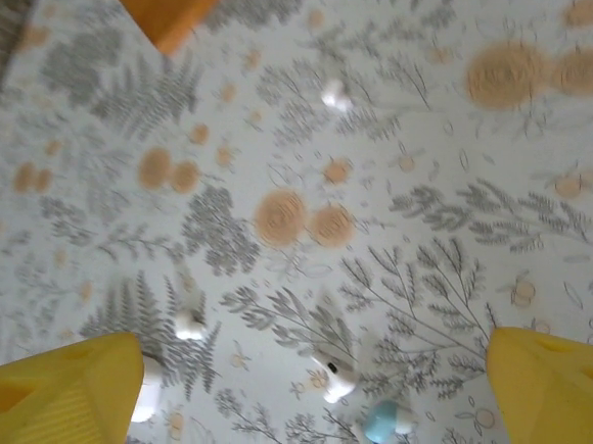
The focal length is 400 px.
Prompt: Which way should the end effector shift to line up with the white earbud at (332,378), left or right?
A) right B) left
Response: A

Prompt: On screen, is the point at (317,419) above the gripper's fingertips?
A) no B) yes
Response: A

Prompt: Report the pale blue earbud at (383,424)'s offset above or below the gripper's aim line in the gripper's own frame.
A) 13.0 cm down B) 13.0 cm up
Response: A

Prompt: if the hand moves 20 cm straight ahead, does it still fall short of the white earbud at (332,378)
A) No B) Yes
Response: A

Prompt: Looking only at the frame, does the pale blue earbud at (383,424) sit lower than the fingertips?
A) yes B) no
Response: A

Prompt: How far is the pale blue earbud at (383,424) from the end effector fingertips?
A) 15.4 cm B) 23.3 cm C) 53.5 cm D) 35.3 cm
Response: A

